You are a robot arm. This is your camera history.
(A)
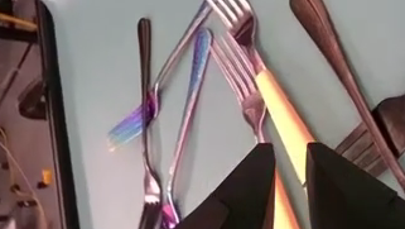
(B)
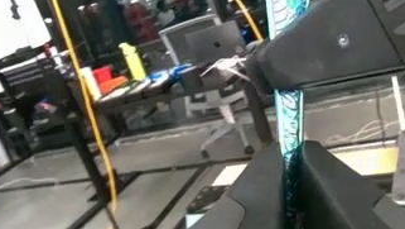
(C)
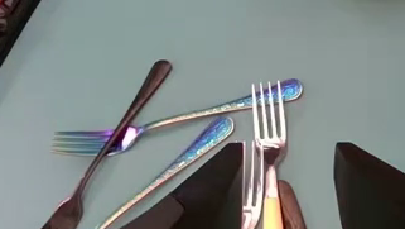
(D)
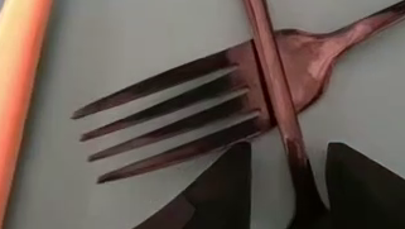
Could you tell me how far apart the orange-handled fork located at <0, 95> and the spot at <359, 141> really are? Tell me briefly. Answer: About 9.6 centimeters.
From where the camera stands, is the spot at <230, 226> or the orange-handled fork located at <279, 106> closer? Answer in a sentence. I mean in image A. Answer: The spot at <230, 226> is closer.
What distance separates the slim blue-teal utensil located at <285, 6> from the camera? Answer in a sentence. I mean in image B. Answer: It's roughly 10.6 centimeters from the lens.
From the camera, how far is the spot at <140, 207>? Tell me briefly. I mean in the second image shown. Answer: Approximately 271.5 centimeters.
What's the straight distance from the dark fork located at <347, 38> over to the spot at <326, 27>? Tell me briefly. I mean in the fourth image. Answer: Just about 0.8 centimeters.
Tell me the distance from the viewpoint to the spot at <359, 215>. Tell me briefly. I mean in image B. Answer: 6.5 centimeters or so.
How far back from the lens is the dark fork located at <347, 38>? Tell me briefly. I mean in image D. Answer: Looks like 11.1 centimeters.
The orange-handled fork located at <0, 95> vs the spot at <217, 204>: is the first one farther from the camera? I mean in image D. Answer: yes
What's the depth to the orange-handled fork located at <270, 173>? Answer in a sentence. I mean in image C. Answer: I'd say 28.7 centimeters.
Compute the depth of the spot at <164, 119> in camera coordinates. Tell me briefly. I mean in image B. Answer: 389.8 centimeters, roughly.
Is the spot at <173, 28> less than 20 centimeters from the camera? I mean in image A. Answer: no
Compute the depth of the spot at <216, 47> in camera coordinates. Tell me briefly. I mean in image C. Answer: Close to 37.6 centimeters.
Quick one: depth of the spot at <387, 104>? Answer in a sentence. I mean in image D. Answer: Its depth is about 10.9 centimeters.
